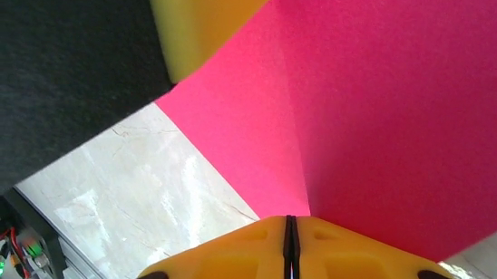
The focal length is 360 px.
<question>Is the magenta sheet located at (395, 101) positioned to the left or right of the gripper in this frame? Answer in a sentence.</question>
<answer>With the gripper as reference, the magenta sheet sits to the right.</answer>
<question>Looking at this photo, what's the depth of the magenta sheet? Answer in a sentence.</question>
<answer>From the viewpoint of this photo, the magenta sheet is 74mm away.</answer>
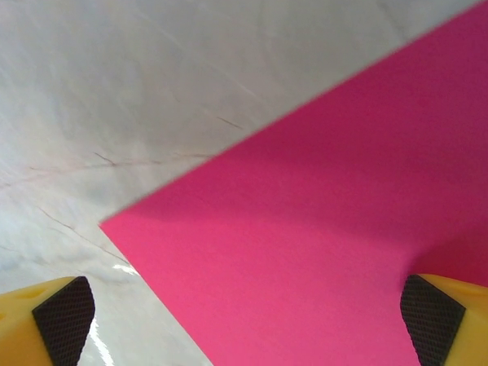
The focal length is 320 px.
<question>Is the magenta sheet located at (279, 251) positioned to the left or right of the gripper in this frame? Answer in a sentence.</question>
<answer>With the gripper as reference, the magenta sheet sits to the right.</answer>
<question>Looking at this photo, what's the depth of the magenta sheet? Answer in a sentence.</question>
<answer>From the viewpoint of this photo, the magenta sheet is 103mm away.</answer>
